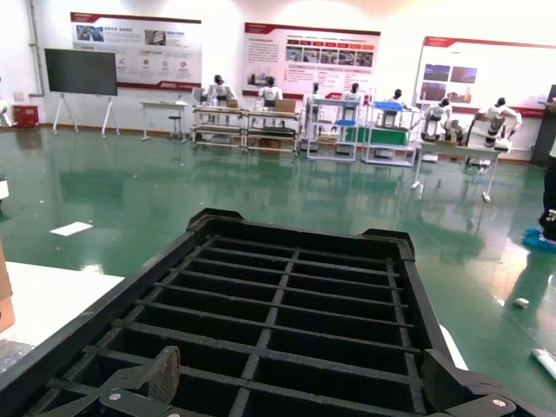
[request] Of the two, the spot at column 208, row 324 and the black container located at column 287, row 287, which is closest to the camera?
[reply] That would be the spot at column 208, row 324.
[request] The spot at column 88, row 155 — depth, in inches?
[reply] Roughly 199.9 in.
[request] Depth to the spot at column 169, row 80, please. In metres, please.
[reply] Roughly 6.748 m.
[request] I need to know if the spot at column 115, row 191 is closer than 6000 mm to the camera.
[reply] yes
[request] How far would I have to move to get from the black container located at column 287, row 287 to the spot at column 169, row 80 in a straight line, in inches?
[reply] Best guess: 284.4 in.
